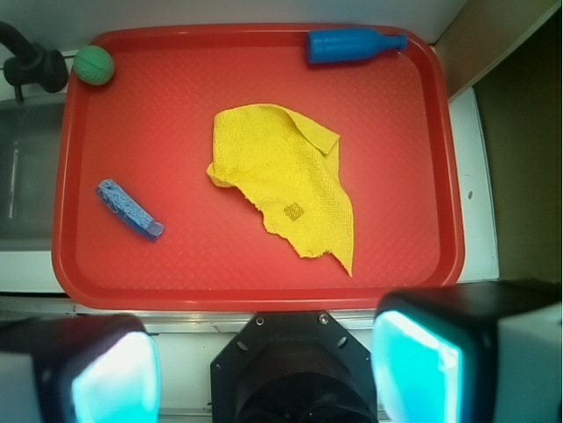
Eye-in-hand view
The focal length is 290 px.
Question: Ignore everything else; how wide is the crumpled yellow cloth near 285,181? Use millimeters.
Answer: 115 mm

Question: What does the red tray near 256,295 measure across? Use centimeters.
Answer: 40.4 cm

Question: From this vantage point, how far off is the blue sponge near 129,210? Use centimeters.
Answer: 26.4 cm

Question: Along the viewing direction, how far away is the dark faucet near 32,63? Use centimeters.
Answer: 27.9 cm

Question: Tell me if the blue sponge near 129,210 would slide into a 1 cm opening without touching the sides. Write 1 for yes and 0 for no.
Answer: 0

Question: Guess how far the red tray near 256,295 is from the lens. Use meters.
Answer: 0.274 m

